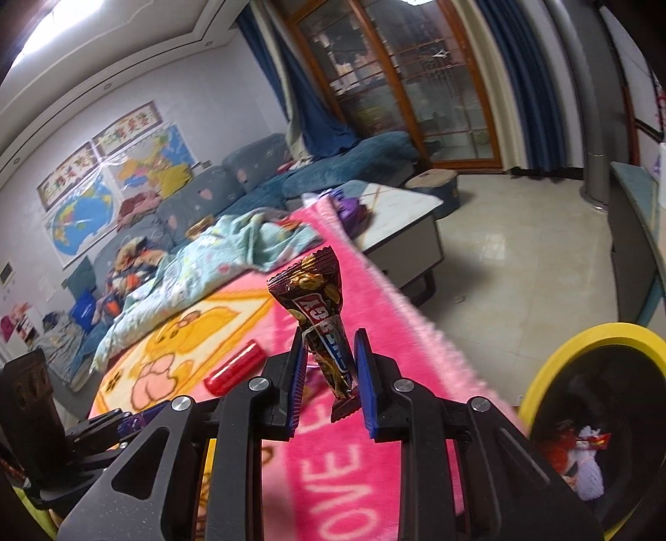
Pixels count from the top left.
Which of the surface at column 403, row 334 and the surface at column 167, row 198 is the camera farther from?
A. the surface at column 167, row 198
B. the surface at column 403, row 334
A.
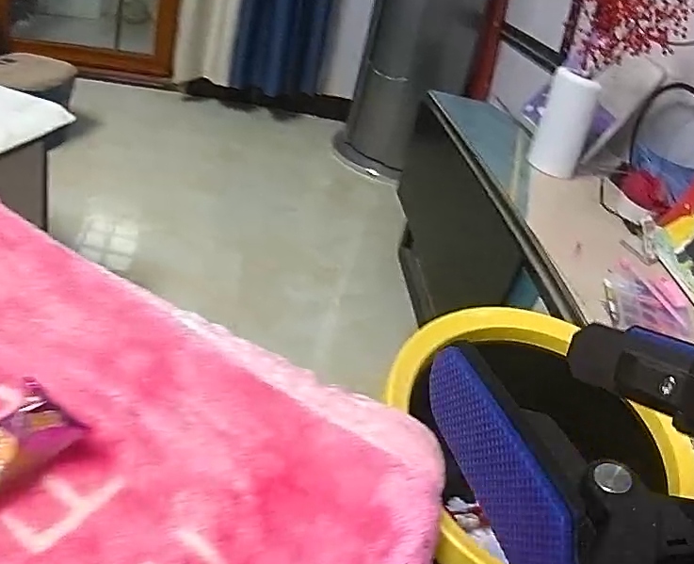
Which of the surface at column 242, row 282 and the surface at column 8, row 477 is the camera farther from?
A. the surface at column 242, row 282
B. the surface at column 8, row 477
A.
